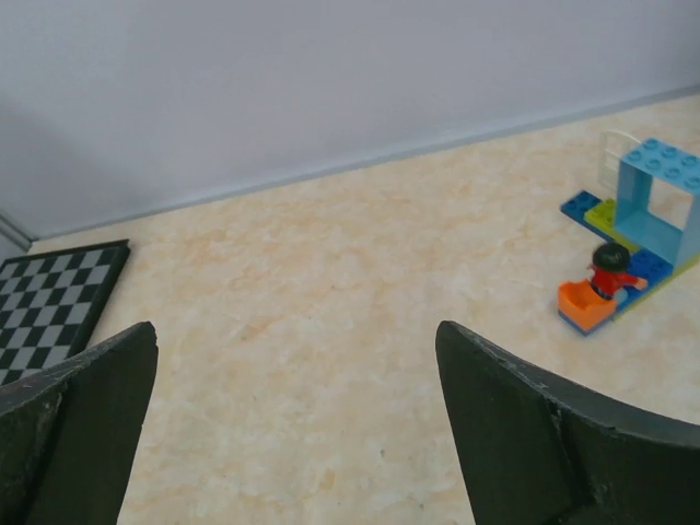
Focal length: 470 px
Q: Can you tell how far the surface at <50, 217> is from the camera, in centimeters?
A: About 86.6 cm.
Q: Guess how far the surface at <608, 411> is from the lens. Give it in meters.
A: About 0.085 m.
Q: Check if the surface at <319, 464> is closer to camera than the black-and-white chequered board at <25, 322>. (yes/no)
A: Yes.
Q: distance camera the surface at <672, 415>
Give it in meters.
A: About 0.386 m.
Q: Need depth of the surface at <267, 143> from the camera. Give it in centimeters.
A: About 70.0 cm.
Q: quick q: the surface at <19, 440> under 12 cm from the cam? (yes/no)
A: Yes.
